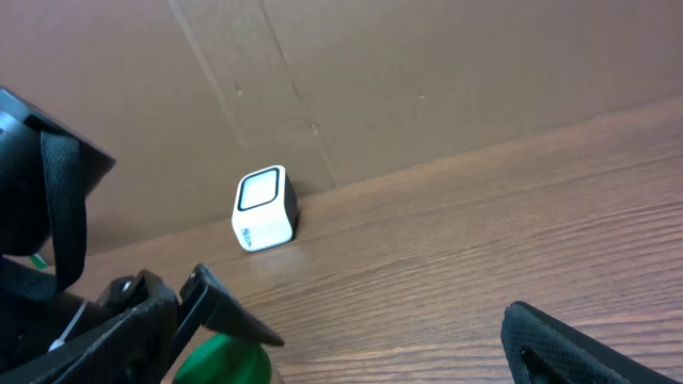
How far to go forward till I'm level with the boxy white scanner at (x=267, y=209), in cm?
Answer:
39.2 centimetres
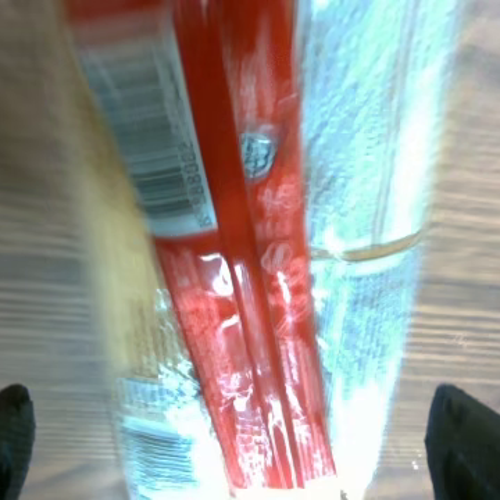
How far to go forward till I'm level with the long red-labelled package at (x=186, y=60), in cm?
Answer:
0.5 centimetres
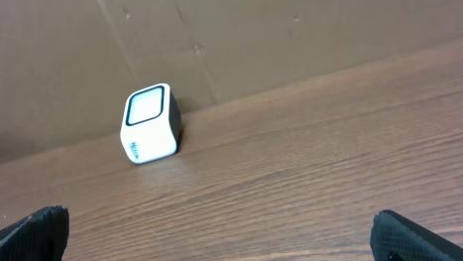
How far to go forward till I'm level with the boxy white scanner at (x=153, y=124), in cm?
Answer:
39.1 centimetres
